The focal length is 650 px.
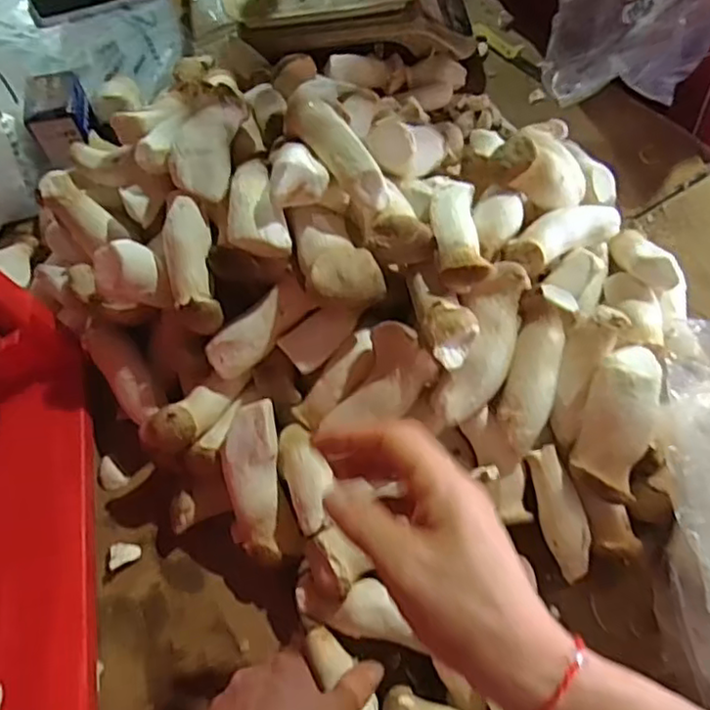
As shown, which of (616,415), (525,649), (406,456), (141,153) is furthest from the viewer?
(141,153)

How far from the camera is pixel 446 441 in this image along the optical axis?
49.0 centimetres

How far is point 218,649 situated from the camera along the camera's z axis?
45.7 centimetres

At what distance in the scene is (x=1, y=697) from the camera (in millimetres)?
429

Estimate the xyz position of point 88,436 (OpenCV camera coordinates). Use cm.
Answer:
(-21.4, 6.5, 52.0)

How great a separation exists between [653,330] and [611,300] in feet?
0.150

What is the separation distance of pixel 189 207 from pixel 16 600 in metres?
0.303

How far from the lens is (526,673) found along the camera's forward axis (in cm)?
24.8

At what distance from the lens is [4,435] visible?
0.510m

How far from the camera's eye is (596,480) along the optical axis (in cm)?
43.6

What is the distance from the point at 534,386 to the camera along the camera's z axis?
1.443 ft

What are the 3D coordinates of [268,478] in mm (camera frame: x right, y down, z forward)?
(-61, 87, 459)

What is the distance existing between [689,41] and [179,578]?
638 mm

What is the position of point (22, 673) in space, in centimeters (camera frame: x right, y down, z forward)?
(-22.1, 21.2, 43.2)

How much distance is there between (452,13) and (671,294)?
43.5cm

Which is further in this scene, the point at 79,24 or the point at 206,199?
the point at 79,24

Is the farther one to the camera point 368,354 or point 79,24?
point 79,24

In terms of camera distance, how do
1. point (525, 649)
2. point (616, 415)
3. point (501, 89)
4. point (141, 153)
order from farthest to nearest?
1. point (501, 89)
2. point (141, 153)
3. point (616, 415)
4. point (525, 649)

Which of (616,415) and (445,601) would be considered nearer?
(445,601)

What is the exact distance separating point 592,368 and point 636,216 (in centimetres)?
24.7

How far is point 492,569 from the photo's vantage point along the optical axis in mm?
262

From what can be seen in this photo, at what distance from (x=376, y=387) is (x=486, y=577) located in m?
0.203

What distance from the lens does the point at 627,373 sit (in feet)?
1.390
